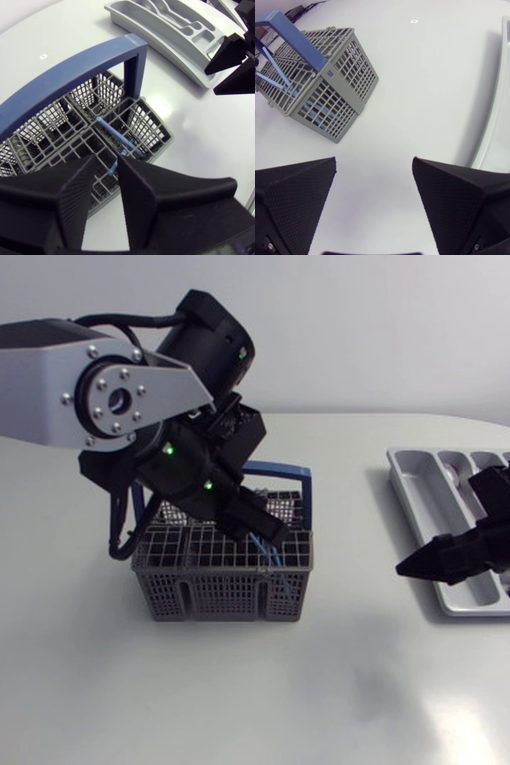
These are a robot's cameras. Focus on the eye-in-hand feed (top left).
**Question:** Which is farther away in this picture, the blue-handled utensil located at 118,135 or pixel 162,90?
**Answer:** Pixel 162,90, by depth.

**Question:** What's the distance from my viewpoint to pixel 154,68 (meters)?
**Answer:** Estimated at 0.358 meters.

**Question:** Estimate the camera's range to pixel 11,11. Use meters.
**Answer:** 0.333 meters from the camera.

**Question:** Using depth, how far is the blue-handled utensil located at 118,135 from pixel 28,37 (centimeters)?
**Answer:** Just about 44.9 centimeters.

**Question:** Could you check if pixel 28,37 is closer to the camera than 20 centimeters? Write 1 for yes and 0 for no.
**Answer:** 0

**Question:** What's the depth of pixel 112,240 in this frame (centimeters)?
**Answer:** 23.0 centimeters or so.

